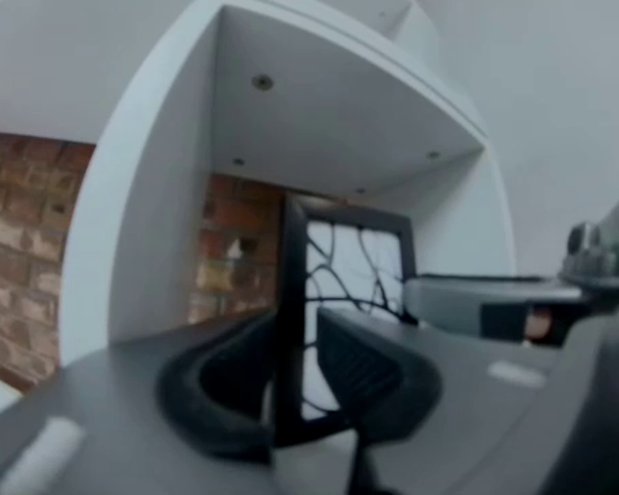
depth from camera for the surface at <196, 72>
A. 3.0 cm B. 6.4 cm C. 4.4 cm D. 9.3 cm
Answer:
B.
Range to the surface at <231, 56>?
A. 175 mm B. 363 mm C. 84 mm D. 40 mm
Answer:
C.
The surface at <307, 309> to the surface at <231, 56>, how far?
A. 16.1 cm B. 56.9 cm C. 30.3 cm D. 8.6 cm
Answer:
A.
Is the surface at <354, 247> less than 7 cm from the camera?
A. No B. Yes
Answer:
A.
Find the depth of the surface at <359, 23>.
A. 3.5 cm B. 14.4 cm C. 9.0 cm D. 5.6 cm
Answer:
C.
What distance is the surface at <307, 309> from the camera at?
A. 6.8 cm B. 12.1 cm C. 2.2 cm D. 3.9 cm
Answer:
B.
